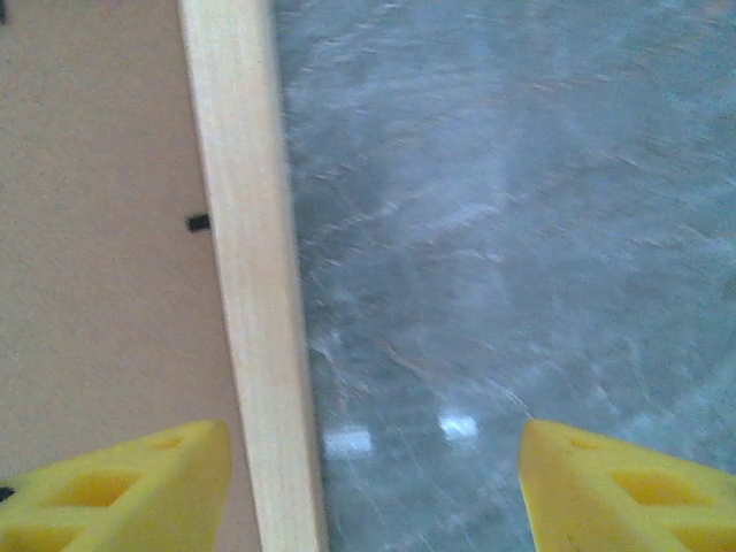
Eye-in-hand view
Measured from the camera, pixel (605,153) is 0.146 m away.
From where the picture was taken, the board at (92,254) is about 0.142 m away.
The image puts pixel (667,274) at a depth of 0.157 m.
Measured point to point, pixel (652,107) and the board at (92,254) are 0.186 m apart.
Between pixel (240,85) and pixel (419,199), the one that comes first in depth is pixel (240,85).
